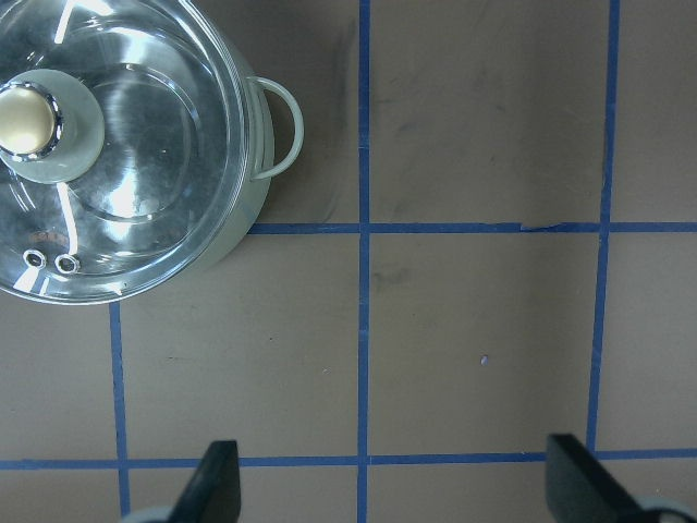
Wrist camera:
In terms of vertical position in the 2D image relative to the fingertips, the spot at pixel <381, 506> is further down.
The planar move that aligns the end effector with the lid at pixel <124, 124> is 0.182 meters to the left and 0.140 meters up.
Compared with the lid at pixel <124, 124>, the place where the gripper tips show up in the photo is lower.
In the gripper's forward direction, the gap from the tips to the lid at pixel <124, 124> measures 0.231 meters.
